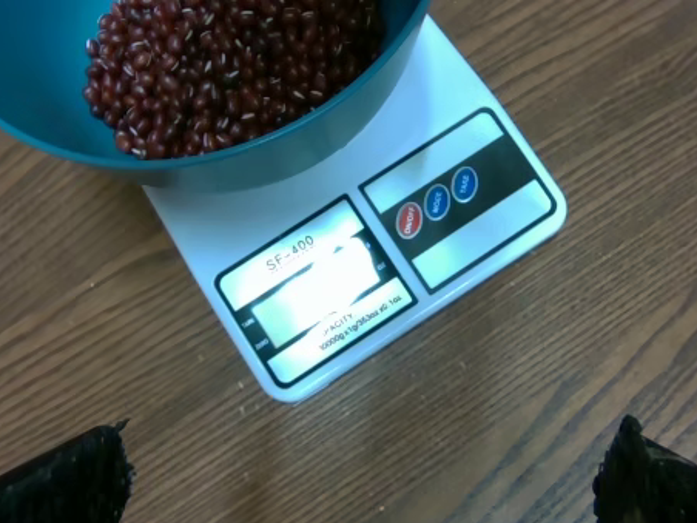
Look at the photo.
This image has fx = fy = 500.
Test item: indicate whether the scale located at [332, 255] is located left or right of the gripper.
left
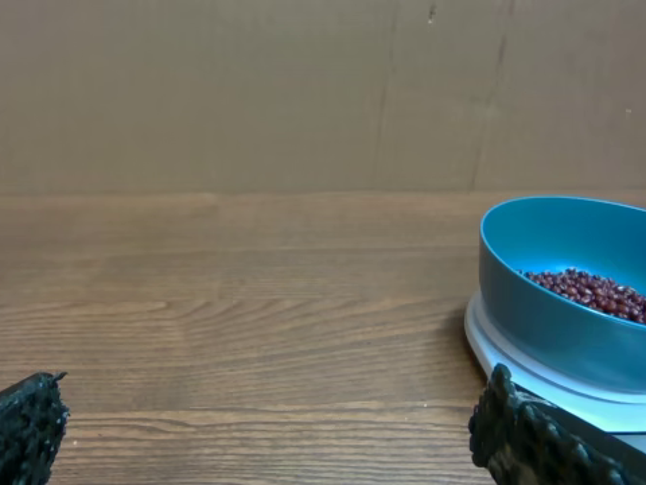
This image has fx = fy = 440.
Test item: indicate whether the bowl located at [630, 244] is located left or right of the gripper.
right
